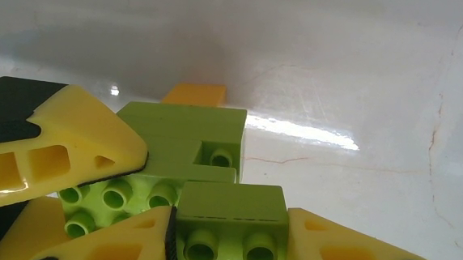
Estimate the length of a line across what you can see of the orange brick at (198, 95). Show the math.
Actual span: about 3.4 cm
Opposite edges: (168, 94), (225, 96)
Apparent span = sqrt((225 - 168)^2 + (96 - 94)^2) = 57 px
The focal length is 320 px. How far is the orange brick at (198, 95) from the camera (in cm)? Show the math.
Distance = focal length * actual span / apparent span = 320 * 3.4 / 57 = 19.1 cm
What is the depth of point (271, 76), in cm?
19.6
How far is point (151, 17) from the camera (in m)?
0.19
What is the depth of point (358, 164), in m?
0.21
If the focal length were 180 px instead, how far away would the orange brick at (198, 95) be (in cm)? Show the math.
Distance = focal length * actual span / apparent span = 180 * 3.4 / 57 = 10.7 cm
